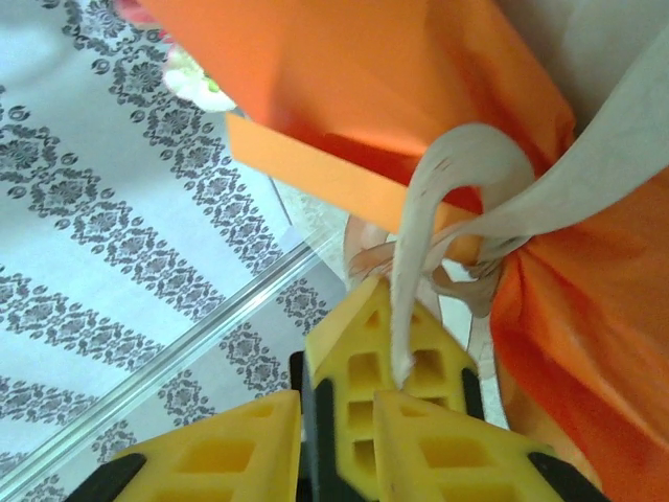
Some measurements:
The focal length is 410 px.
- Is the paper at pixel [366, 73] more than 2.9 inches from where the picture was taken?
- yes
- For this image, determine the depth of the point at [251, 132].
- 4.6 inches
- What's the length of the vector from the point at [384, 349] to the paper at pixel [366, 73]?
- 2.9 inches
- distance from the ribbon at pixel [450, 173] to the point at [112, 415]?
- 31.5 inches
